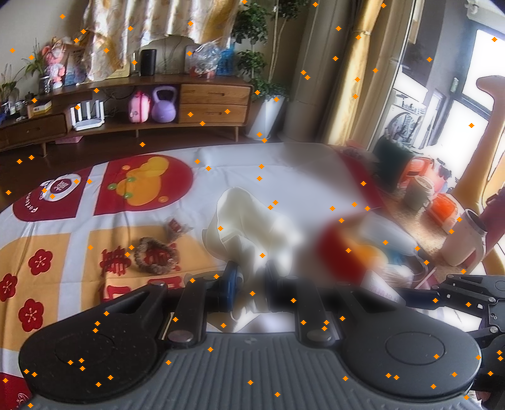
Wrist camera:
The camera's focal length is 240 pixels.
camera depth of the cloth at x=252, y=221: 5.8in
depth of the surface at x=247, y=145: 25.5in
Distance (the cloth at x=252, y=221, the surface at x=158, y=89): 60.5in
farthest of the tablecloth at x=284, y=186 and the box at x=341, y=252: the tablecloth
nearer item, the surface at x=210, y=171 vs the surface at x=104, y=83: the surface at x=210, y=171
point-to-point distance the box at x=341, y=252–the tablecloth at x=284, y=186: 9.1in
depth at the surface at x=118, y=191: 16.3in
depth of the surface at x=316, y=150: 24.3in
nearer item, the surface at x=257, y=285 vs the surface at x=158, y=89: the surface at x=257, y=285
